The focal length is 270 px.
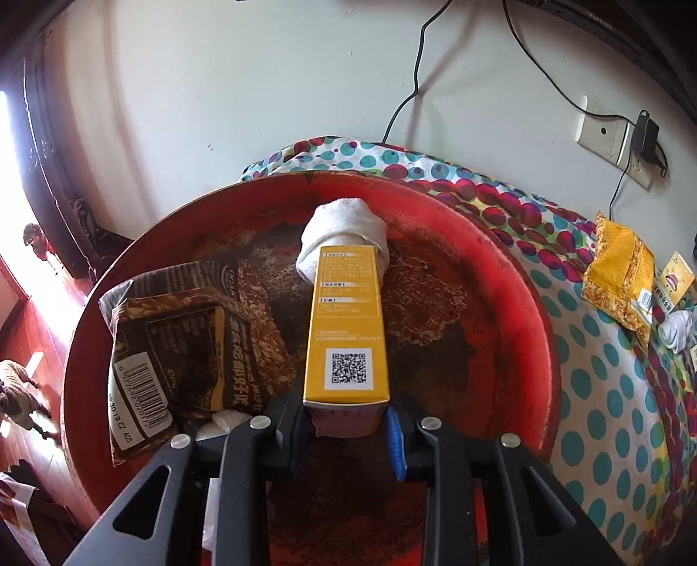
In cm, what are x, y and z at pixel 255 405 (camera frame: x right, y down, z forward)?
(-4.0, 4.7, 10.9)

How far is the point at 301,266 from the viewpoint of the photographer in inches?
6.68

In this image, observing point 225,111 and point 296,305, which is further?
point 225,111

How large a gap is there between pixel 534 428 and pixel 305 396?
0.107 m

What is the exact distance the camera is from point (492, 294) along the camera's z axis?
17.6 cm

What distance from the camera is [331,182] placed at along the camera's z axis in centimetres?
24.2

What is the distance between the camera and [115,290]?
0.349 ft

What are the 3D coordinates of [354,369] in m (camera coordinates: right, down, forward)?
(0.004, 0.024, 0.092)

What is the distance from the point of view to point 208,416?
0.324ft

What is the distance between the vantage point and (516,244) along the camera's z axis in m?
0.233

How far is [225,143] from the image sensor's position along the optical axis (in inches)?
19.68

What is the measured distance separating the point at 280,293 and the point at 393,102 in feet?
1.160

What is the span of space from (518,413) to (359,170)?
33.7 cm

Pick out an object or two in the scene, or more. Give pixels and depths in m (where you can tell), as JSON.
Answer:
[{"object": "brown snack packet", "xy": [182, 330], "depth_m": 0.105}, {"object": "wooden floor", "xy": [25, 330]}, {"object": "rolled white sock", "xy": [344, 227], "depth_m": 0.159}, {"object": "round red tray", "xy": [535, 330], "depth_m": 0.126}, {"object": "yellow box", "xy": [346, 322], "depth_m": 0.106}]

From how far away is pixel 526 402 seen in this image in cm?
11.0

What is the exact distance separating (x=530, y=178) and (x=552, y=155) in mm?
57

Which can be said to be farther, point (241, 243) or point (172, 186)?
point (172, 186)

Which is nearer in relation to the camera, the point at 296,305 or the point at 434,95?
the point at 296,305
